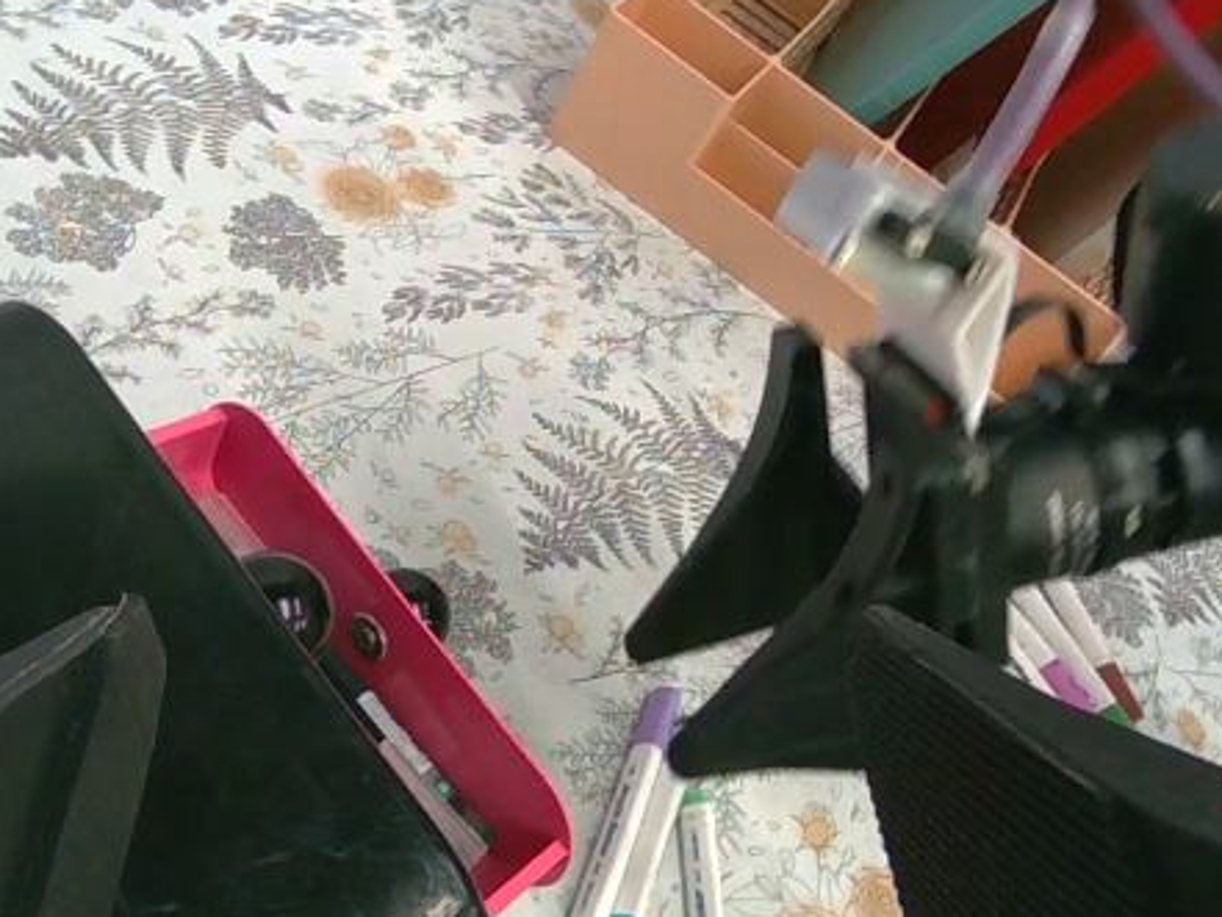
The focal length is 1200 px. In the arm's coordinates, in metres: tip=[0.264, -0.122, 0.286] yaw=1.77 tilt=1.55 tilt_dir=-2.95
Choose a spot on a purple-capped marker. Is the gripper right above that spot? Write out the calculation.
Purple-capped marker: pixel (624, 846)
Spot straight below the gripper: (311, 871)
Offset right in the picture ≈ 0.154 m
Offset up in the picture ≈ 0.091 m
Picture right, in the arm's axes = (cos(yaw), sin(yaw)) = (cos(1.77), sin(1.77)) = (-0.198, 0.980)
Picture up, in the arm's axes = (-sin(yaw), cos(yaw)) = (-0.980, -0.198)
Move = offset right × picture right + offset up × picture up = 0.154 × (-0.198, 0.980) + 0.091 × (-0.980, -0.198) = (-0.120, 0.133) m
New position = tip + move = (0.264, -0.122) + (-0.120, 0.133) = (0.144, 0.011) m
Length of the move = √((-0.120)² + 0.133²) = 0.179 m
Lined up (within 0.02 m)? 0.179 ≥ 0.02, so no
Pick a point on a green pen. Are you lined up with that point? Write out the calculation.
Green pen: pixel (699, 824)
Spot straight below the gripper: (311, 871)
Offset right in the picture ≈ 0.189 m
Offset up in the picture ≈ 0.106 m
Picture right, in the arm's axes = (cos(yaw), sin(yaw)) = (cos(1.77), sin(1.77)) = (-0.198, 0.980)
Picture up, in the arm's axes = (-sin(yaw), cos(yaw)) = (-0.980, -0.198)
Move = offset right × picture right + offset up × picture up = 0.189 × (-0.198, 0.980) + 0.106 × (-0.980, -0.198) = (-0.141, 0.164) m
New position = tip + move = (0.264, -0.122) + (-0.141, 0.164) = (0.123, 0.042) m
Length of the move = √((-0.141)² + 0.164²) = 0.216 m
Lined up (within 0.02 m)? 0.216 ≥ 0.02, so no
